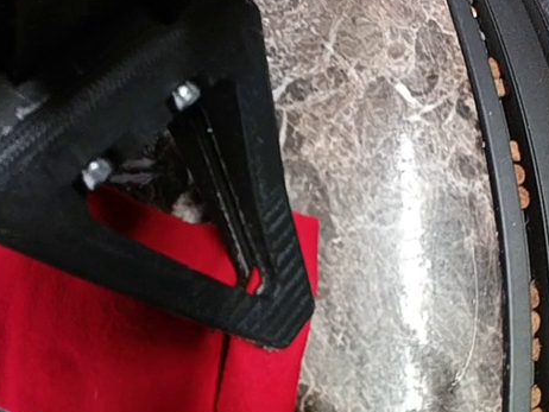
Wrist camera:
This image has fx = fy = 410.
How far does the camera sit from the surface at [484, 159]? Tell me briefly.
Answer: The depth of the surface at [484, 159] is 12.4 centimeters.
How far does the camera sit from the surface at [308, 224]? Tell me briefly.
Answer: The depth of the surface at [308, 224] is 11.5 centimeters.
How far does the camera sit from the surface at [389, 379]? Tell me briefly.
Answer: The depth of the surface at [389, 379] is 10.5 centimeters.
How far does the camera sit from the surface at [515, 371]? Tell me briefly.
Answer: The depth of the surface at [515, 371] is 10.3 centimeters.
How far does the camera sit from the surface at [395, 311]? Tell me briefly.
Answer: The depth of the surface at [395, 311] is 11.1 centimeters.
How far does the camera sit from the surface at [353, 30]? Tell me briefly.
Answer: The depth of the surface at [353, 30] is 14.2 centimeters.
